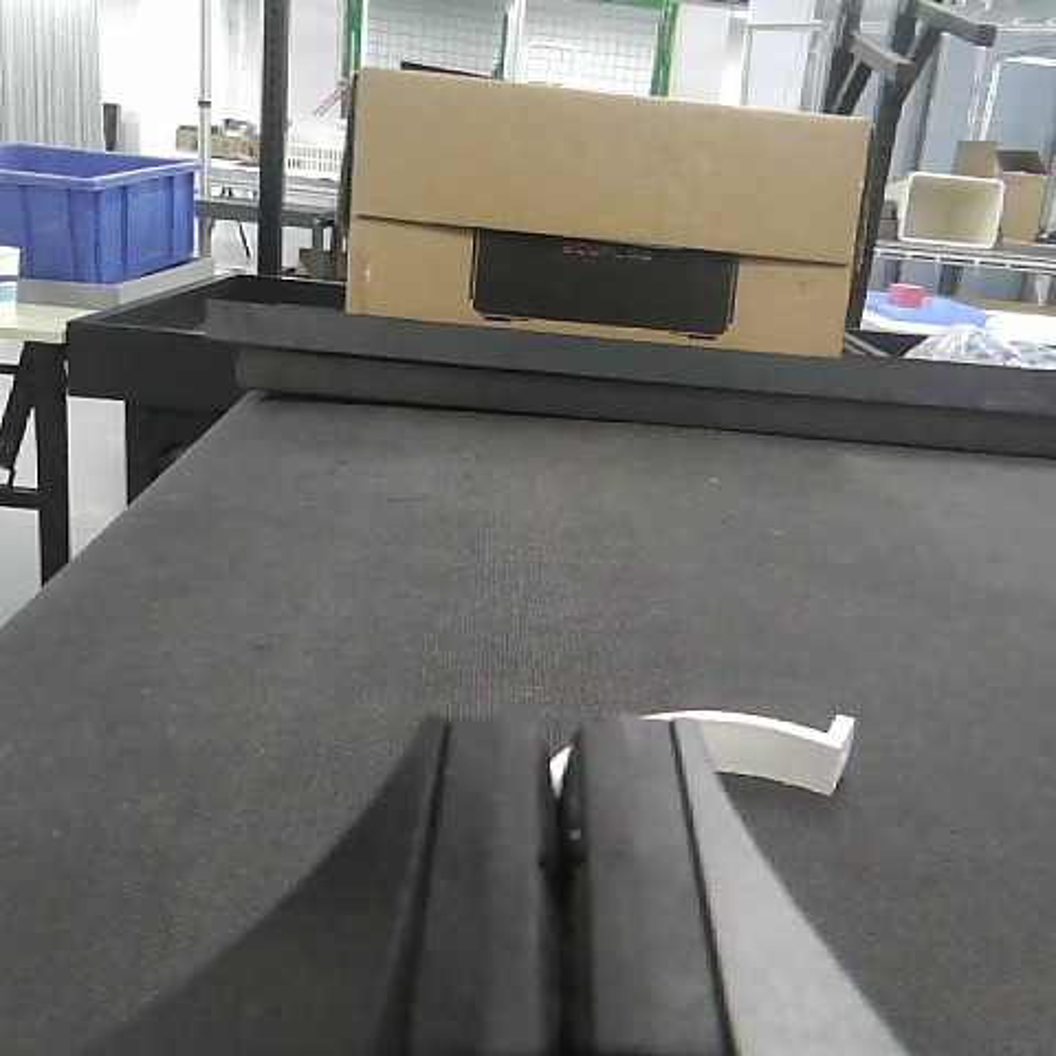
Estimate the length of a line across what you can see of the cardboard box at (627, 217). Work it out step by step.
Physical size ≈ 44.4 cm
Edges: (351, 189), (852, 241)
Apparent size = √((852 − 351)² + (241 − 189)²) = 504 px
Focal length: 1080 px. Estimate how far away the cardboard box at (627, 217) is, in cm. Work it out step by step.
Depth = focal length × physical size ÷ apparent size = 1080 × 44.4 ÷ 504 = 95.1 cm
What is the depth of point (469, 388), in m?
0.954
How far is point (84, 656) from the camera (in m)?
0.480
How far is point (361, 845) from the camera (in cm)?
8.7
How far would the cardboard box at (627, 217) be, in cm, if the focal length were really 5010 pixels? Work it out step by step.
Depth = focal length × physical size ÷ apparent size = 5010 × 44.4 ÷ 504 = 441.4 cm
